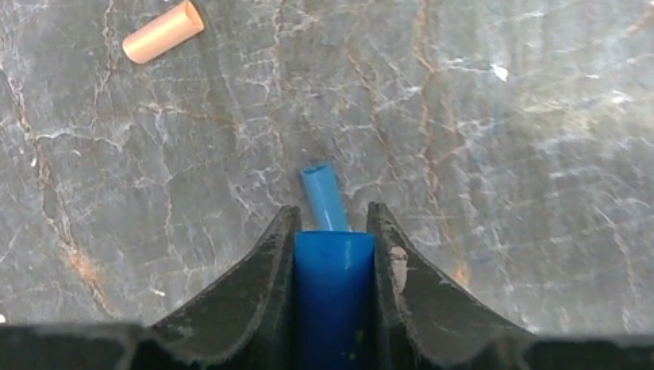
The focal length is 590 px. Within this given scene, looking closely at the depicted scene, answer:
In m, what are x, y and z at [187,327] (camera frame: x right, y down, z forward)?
(-0.018, 0.018, 0.077)

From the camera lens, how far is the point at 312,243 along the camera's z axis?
11.5cm

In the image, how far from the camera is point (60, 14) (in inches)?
9.20

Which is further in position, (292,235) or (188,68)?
(188,68)

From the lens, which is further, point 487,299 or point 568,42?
point 487,299

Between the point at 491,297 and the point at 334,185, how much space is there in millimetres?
80

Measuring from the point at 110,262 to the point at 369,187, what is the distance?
0.404ft

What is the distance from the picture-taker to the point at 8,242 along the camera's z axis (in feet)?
0.894

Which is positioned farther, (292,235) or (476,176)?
(476,176)

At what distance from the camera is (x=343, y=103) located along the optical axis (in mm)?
226

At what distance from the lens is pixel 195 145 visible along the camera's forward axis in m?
0.242

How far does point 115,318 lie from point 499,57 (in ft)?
0.670

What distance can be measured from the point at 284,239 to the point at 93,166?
16.6 centimetres

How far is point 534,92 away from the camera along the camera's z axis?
213 millimetres

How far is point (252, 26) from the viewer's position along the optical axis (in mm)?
223

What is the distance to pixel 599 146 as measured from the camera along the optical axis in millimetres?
216

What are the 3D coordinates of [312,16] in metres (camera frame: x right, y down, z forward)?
(-0.005, -0.064, 0.218)

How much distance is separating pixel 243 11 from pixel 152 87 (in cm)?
5.0

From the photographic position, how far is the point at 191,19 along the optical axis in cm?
21.8

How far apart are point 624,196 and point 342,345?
0.156 m

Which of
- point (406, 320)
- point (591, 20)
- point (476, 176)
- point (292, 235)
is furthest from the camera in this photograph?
point (476, 176)

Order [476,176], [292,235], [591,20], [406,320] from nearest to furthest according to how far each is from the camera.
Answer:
[406,320] → [292,235] → [591,20] → [476,176]

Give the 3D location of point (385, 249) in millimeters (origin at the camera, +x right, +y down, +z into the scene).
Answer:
(11, 12, 109)
